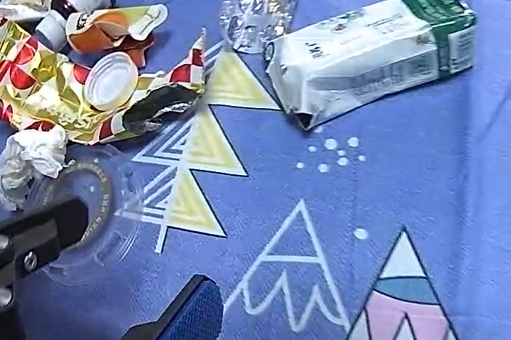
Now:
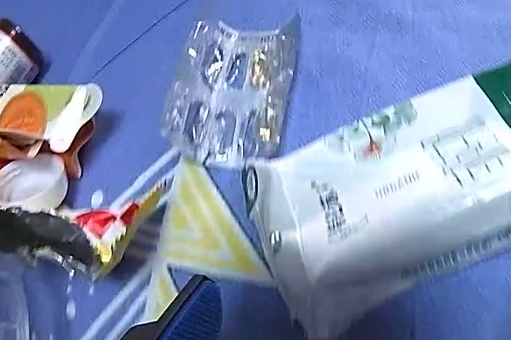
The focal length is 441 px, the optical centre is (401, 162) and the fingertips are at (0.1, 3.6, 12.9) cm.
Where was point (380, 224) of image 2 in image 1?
[342, 53]
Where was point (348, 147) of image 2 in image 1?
[326, 27]
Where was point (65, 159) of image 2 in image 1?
[135, 54]
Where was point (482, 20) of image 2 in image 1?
out of view
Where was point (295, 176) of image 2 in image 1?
[296, 40]
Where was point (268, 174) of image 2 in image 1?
[281, 41]
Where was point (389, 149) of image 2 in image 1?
[349, 27]
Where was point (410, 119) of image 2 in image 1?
[361, 15]
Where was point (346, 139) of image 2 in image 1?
[326, 24]
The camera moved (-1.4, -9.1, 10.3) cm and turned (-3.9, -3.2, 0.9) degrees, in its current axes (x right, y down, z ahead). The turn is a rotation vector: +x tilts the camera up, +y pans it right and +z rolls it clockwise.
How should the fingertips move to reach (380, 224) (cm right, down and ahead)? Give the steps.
In image 1: (342, 53)
Lens distortion: small
Corrected for the turn = (342, 53) rotated by (3.9, 3.2, -0.9) degrees = (364, 22)
Disparity in y = 22 - 224 = -202 px
Pixels from centre = 22 - 162 = -140 px
Depth = (focal length * move down - pixels from centre * move ahead) / disparity = (441 * (-9.1) - (-140) * 10.3) / (-202) = (-4013.1 - (-1442)) / (-202) = -2571.1 / (-202) = 12.7 cm
Right of the camera = (x - centre x) * depth / focal length = (380 - 401) * 12.7 / 441 = -0.6 cm
Down from the camera = (y - centre y) * depth / focal length = (224 - 162) * 12.7 / 441 = 1.8 cm
Offset = (right, down, depth) - fingertips = (-0.6, 1.8, 12.7) - (0.1, 3.6, 12.9) = (-0.7, -1.8, -0.2) cm
Between the fingers? no
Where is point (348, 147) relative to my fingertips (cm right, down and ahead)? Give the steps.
In image 1: (326, 27)
Lens distortion: small
Corrected for the turn = (326, 27) rotated by (3.9, 3.2, -0.9) degrees = (347, -4)
Disparity in y = -4 - 147 = -151 px
Pixels from centre = -4 - 162 = -166 px
Depth = (focal length * move down - pixels from centre * move ahead) / disparity = (441 * (-9.1) - (-166) * 10.3) / (-151) = (-4013.1 - (-1709.8)) / (-151) = -2303.3 / (-151) = 15.3 cm
Right of the camera = (x - centre x) * depth / focal length = (348 - 401) * 15.3 / 441 = -1.8 cm
Down from the camera = (y - centre y) * depth / focal length = (147 - 162) * 15.3 / 441 = -0.5 cm
Offset = (right, down, depth) - fingertips = (-1.8, -0.5, 15.3) - (0.1, 3.6, 12.9) = (-1.9, -4.1, 2.4) cm
Between the fingers? no
